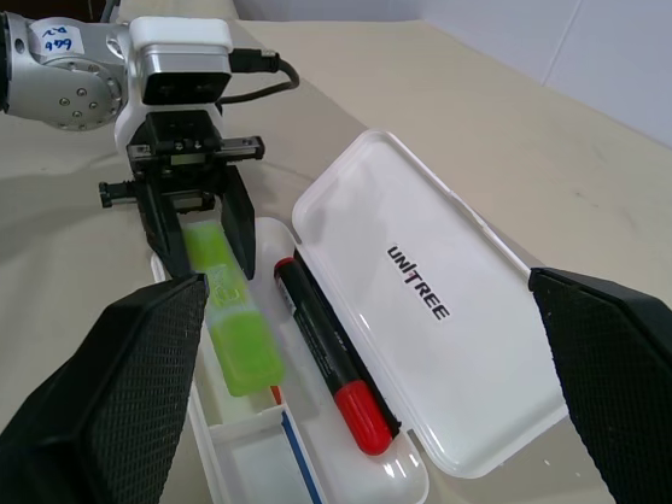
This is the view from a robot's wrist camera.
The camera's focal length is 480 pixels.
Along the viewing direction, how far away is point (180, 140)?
I'd say 26.0 cm.
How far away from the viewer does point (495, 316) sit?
Roughly 23.0 cm.
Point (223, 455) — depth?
I'd estimate 21.9 cm.
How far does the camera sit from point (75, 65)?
Approximately 27.7 cm.
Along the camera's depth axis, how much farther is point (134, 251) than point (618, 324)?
23.5 cm behind.
